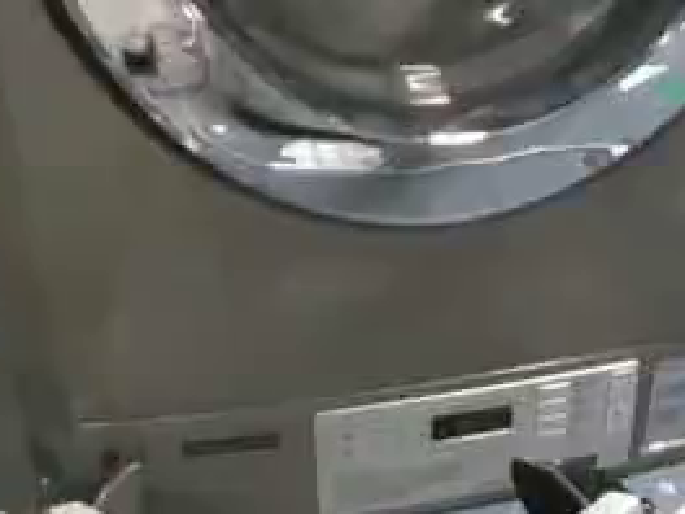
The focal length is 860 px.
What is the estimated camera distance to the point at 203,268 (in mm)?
615

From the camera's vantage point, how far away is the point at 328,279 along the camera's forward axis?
2.102 ft

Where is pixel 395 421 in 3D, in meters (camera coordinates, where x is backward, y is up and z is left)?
(-0.700, -0.135, -0.042)

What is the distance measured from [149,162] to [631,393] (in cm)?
45.7

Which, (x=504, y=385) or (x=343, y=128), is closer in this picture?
(x=343, y=128)

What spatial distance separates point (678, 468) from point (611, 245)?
24.9cm

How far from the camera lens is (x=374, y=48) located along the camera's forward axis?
604 millimetres

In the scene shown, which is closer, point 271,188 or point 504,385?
point 271,188

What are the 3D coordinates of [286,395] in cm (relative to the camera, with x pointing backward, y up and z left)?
(-66.9, -10.9, 4.5)

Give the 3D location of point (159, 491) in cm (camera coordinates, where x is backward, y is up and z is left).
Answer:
(-68.0, -19.0, 14.8)

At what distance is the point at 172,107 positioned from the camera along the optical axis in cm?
54.4

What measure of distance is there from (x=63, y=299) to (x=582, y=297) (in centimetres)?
40.5

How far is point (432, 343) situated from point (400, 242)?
0.091 meters

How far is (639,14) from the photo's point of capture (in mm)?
608

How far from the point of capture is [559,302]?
69.8 cm

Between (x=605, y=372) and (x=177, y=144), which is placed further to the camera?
(x=605, y=372)

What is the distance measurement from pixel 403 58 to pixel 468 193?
0.105 m

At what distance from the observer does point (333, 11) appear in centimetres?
59.0

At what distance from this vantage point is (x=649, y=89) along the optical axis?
611 millimetres

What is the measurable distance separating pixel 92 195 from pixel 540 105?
0.316m

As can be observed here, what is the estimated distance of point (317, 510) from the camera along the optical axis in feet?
2.348
